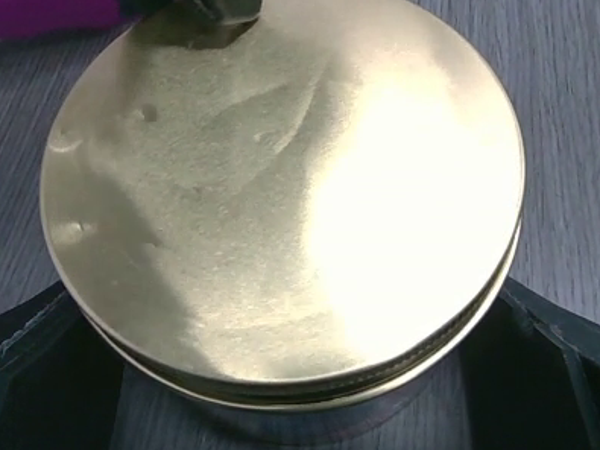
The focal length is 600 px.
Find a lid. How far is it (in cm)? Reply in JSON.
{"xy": [283, 202], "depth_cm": 9.2}
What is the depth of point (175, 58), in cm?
10.8
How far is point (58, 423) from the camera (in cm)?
9.5
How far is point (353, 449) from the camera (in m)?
0.14
